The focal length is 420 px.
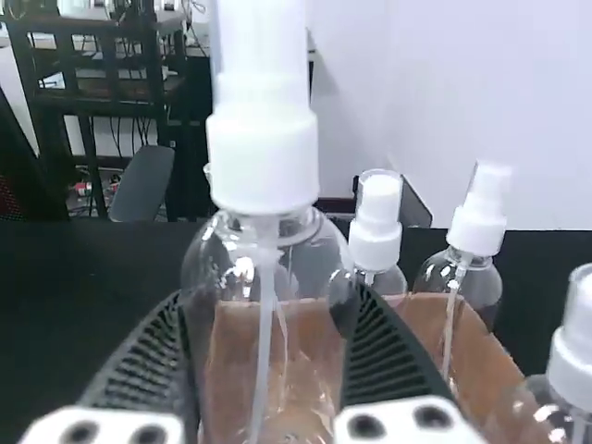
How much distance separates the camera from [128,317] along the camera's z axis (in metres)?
0.28

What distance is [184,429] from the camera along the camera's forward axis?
0.249ft

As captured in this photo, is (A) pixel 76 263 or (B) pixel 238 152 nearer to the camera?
(B) pixel 238 152

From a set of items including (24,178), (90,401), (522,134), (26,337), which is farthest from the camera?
(522,134)

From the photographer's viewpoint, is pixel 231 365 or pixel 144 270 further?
pixel 144 270

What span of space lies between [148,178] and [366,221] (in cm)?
58.4

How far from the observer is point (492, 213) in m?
0.18

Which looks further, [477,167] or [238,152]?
[477,167]

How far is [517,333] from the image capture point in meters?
0.29

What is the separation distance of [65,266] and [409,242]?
28.1 centimetres

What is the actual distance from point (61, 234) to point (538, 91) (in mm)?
642

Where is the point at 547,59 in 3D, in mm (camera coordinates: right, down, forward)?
(347, -231, 594)

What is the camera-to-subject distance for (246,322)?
0.330ft

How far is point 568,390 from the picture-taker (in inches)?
4.94

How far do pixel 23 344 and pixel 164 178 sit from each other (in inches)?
18.36

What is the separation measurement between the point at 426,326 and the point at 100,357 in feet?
0.63

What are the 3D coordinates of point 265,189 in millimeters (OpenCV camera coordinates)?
(-9, -7, 93)

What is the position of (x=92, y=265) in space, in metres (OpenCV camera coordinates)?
(-0.160, 0.033, 0.317)

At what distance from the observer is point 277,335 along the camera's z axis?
0.10 metres

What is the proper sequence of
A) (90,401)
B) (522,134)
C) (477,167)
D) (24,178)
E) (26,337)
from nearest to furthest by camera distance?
(90,401), (477,167), (26,337), (24,178), (522,134)

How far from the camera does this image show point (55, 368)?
24.2 cm

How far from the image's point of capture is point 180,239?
0.35m

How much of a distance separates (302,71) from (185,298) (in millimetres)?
62
